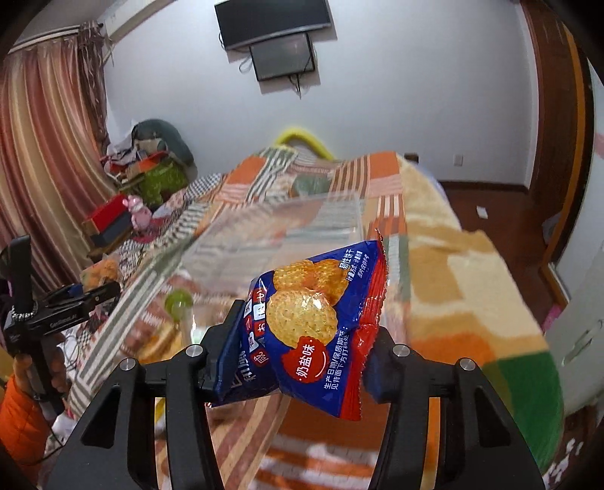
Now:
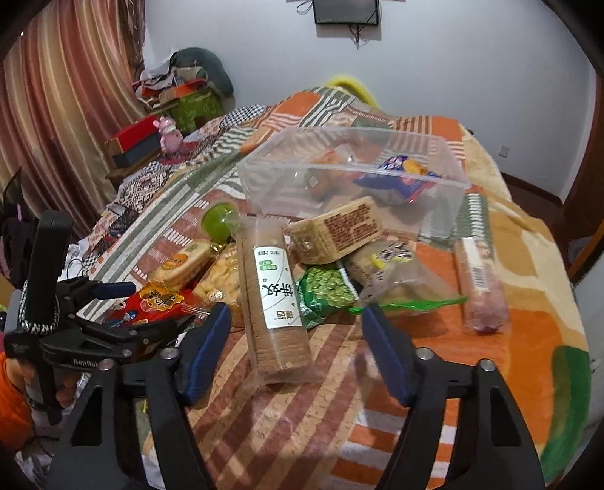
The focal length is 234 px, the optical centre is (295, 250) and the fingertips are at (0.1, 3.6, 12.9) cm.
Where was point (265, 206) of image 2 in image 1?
[211, 287]
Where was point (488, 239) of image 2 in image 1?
[405, 278]
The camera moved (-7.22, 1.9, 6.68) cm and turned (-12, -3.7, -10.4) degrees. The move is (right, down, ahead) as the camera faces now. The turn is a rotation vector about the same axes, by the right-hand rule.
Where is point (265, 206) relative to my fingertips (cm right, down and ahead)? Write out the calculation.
Same point in image 1: (211, 287)
Lens distortion: too large to triangulate
Depth by eye ≈ 28.6 cm
Right of the camera ≈ -3.8 cm
Down from the camera ≈ -5.5 cm
From the fingertips = (right, down, depth) - fingertips = (-3.8, -5.5, 28.6) - (0.1, 3.6, 12.9) = (-3.9, -9.1, 15.7) cm
Between the fingers? no
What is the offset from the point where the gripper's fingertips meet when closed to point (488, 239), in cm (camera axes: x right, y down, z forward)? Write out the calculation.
Same point in image 1: (405, 278)
Lens distortion: too large to triangulate
Depth by eye ≈ 20.7 cm
Right of the camera ≈ 23.0 cm
Down from the camera ≈ -1.4 cm
From the fingertips = (right, down, depth) - fingertips = (23.0, -1.4, 20.7) - (0.1, 3.6, 12.9) = (22.9, -5.0, 7.8) cm
Between the fingers? no
